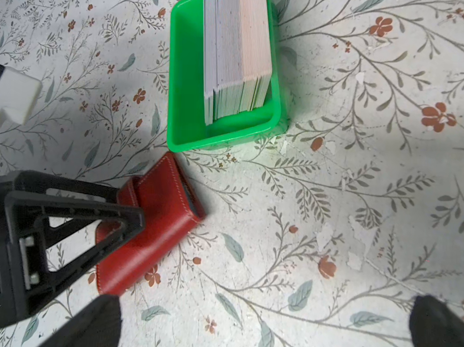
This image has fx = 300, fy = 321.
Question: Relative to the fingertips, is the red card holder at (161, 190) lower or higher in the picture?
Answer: In the picture, the red card holder at (161, 190) appears higher than the fingertips.

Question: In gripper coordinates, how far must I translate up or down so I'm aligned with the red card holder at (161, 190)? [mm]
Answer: The up/down offset of the red card holder at (161, 190) from the tool axis, in the tool frame, is 59mm down.

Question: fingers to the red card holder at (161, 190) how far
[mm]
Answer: The Euclidean distance from the gripper fingertips to the red card holder is 178mm.

